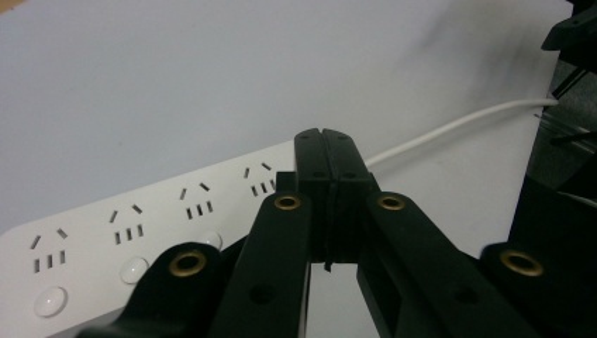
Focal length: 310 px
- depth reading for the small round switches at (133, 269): 171 mm
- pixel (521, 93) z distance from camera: 298 mm
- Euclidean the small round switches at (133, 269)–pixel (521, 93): 361 mm
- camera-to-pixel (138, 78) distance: 281 mm
